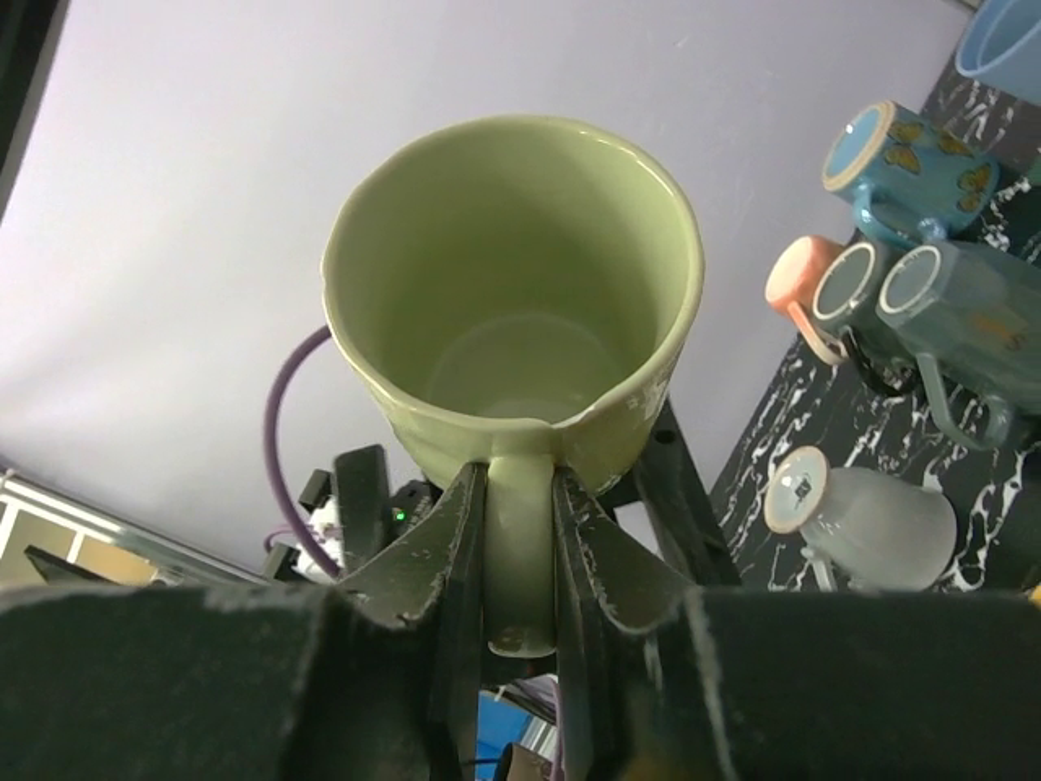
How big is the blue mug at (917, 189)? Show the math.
Physical span ≈ 13.4 cm
Endpoints: (835, 141), (971, 221)
Apparent span = √((971 - 835)² + (221 - 141)²) = 158 px
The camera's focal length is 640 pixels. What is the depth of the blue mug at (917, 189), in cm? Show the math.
Depth = focal length × physical span / apparent span = 640 × 13.4 / 158 = 54.3 cm
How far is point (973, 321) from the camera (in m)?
0.368
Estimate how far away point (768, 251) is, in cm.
76.3
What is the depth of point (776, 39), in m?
0.722
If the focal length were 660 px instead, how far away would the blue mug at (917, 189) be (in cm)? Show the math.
Depth = focal length × physical span / apparent span = 660 × 13.4 / 158 = 56.0 cm
